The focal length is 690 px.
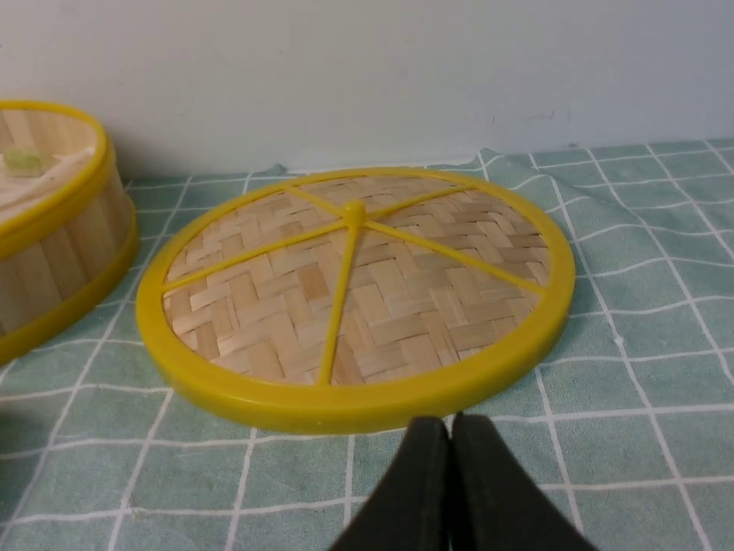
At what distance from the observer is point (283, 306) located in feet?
1.176

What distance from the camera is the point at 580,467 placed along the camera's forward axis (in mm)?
280

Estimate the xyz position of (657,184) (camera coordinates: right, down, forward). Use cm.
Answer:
(20.7, -6.5, 48.4)

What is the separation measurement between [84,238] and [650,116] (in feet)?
1.360

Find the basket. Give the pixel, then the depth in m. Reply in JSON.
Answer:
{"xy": [14, 253], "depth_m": 0.368}

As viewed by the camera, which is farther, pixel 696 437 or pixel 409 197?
pixel 409 197

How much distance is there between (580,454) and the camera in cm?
28.5

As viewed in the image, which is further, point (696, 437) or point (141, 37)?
point (141, 37)

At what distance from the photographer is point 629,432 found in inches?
11.49

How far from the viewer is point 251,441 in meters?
0.312

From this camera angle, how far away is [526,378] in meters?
0.325

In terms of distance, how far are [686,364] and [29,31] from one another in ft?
1.582

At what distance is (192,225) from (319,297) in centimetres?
12.9

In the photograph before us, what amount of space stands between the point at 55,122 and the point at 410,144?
258 mm

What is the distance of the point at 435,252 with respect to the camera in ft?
1.269

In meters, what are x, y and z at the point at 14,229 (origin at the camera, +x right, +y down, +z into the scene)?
(-0.177, -0.023, 0.364)

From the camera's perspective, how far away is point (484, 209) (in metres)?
0.430
